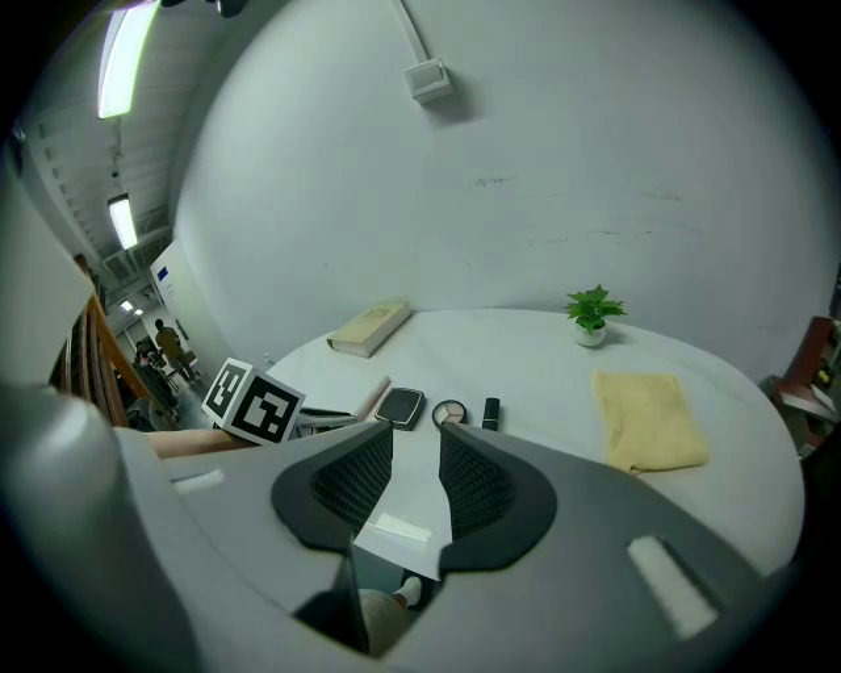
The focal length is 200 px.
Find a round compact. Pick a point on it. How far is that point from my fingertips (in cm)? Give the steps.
Where the fingertips would meet: pixel (409, 423), depth: about 10.7 cm
Round compact: pixel (448, 412), depth: about 27.0 cm
Ahead = object depth - fingertip depth = 27.0 - 10.7 = 16.3 cm
Right of the fingertips: about 4.6 cm
Down from the fingertips: about 6.4 cm
Straight-line distance = sqrt(ahead^2 + right^2 + down^2) = sqrt(16.3^2 + 4.6^2 + 6.4^2) = 18.1 cm
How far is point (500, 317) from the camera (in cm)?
48.4
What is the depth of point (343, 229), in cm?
56.9
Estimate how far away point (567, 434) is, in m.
0.203
